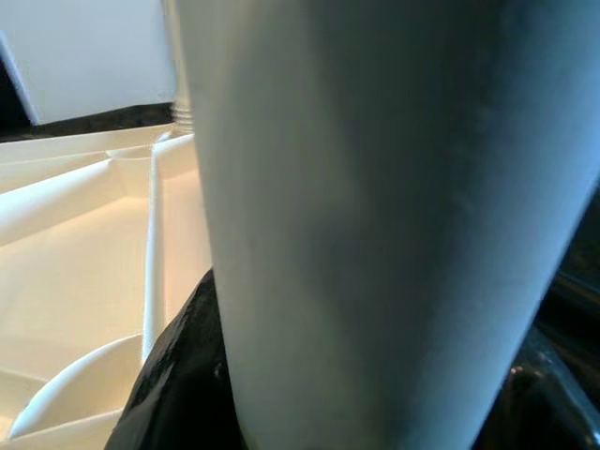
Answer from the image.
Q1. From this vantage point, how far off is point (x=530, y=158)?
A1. 4.6 cm

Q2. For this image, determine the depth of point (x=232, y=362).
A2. 6.1 cm

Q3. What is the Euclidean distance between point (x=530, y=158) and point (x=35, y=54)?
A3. 50.0 cm

